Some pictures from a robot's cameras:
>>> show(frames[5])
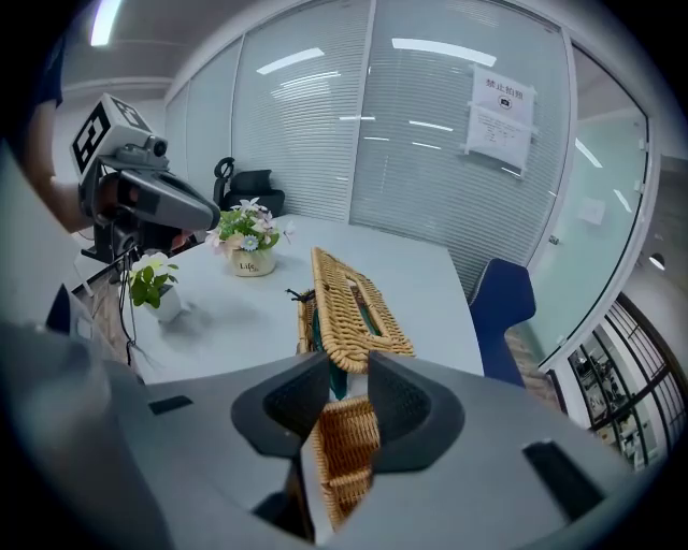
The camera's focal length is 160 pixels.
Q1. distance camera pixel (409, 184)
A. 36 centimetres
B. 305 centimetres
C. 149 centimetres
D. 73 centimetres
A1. D

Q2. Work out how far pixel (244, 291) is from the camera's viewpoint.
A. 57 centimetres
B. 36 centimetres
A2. B

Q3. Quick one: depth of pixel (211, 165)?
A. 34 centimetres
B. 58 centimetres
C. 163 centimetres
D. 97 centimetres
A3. D

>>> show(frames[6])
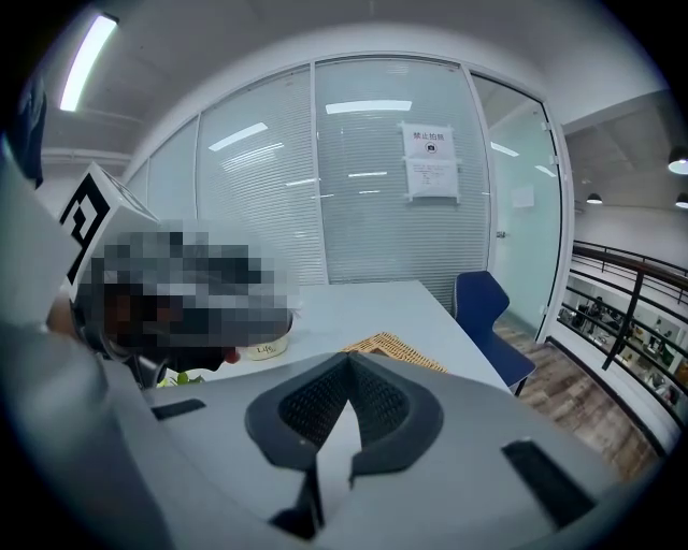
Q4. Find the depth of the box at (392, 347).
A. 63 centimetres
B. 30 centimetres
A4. B

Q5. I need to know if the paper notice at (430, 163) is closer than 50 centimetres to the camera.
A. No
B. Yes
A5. A

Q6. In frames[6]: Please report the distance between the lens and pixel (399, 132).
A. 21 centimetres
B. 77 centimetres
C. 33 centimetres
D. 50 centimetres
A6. B

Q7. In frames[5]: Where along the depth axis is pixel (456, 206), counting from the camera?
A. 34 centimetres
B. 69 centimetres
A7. B

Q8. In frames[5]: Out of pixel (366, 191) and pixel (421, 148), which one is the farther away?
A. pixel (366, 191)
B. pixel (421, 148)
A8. A

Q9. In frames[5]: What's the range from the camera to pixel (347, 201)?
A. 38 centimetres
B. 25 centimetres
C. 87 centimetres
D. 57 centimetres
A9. C

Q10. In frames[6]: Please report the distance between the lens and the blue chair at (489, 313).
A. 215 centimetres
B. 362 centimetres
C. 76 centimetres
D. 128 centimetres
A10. C

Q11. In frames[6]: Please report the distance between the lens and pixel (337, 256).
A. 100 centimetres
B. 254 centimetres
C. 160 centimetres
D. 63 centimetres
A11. A

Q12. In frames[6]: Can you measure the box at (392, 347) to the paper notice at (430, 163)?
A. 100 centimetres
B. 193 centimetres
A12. A

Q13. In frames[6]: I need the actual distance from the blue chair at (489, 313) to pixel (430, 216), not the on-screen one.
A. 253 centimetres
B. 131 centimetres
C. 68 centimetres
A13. C

